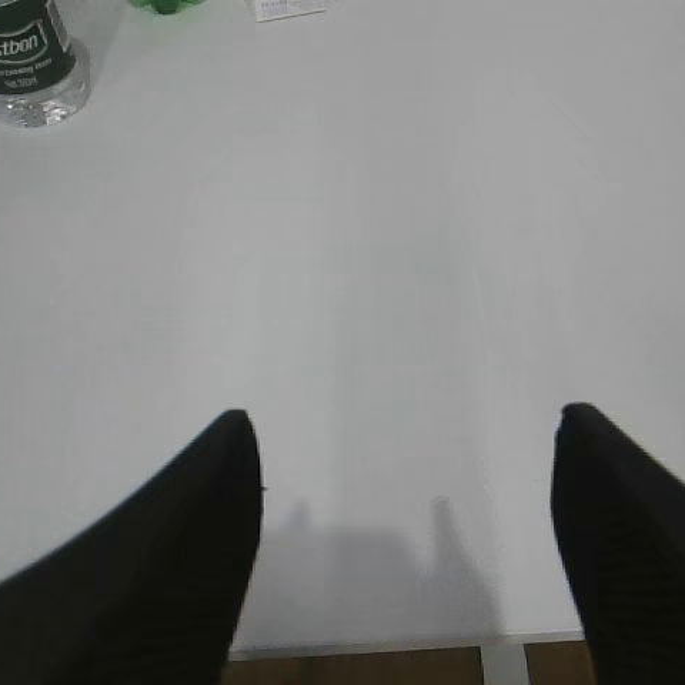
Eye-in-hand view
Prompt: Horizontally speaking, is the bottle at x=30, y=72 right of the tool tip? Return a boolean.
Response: False

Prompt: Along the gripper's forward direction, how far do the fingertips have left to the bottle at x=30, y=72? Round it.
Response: Around 12 in to go.

